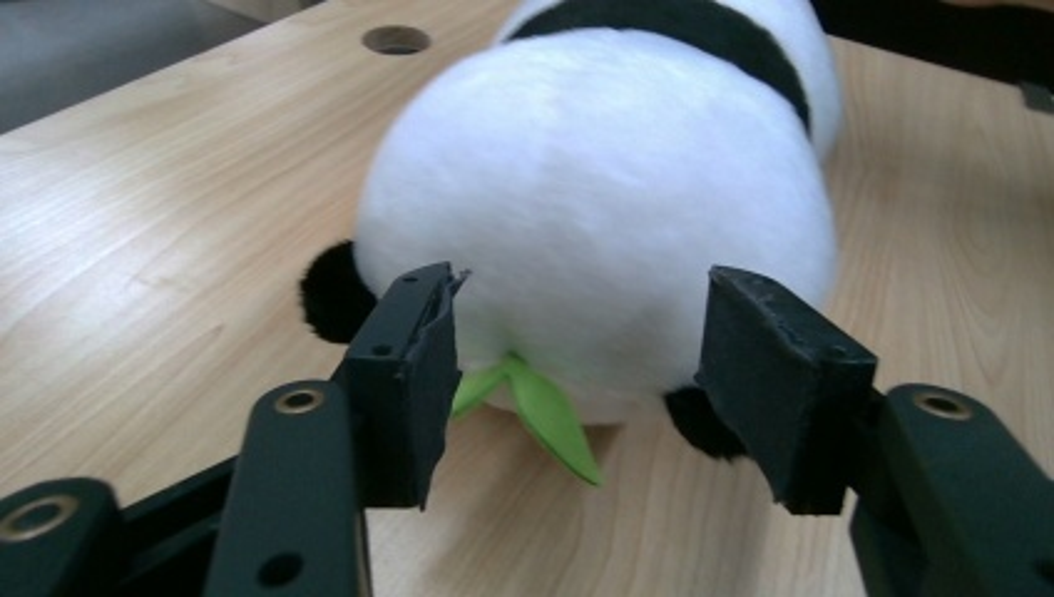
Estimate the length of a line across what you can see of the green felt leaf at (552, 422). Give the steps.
Physical size ≈ 1.4 cm
Edge pixels: (537, 438), (570, 405)
Size in pixels = √((570 − 537)² + (438 − 405)²) = 47 px
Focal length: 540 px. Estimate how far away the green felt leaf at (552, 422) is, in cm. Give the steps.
Distance = focal length × physical size / size in pixels = 540 × 1.4 / 47 = 16.1 cm
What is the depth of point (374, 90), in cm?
34.0
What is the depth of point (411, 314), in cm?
8.5
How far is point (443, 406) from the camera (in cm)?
9.2
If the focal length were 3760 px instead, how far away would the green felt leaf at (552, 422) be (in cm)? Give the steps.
Distance = focal length × physical size / size in pixels = 3760 × 1.4 / 47 = 112.0 cm
